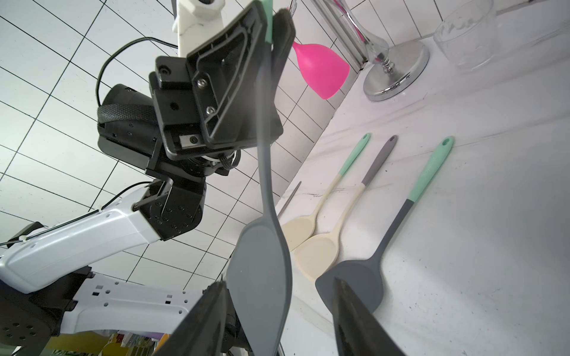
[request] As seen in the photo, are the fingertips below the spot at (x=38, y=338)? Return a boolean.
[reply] False
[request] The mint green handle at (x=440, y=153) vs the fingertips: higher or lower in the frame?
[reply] Higher
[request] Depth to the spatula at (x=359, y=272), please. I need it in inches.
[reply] 12.7
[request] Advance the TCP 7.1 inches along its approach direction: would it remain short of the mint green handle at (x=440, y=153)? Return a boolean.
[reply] True
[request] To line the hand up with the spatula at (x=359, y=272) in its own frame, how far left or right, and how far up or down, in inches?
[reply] right 5.2 and down 7.3
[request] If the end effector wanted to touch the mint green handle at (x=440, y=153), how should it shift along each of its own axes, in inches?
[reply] right 10.2, down 0.8 and forward 9.4
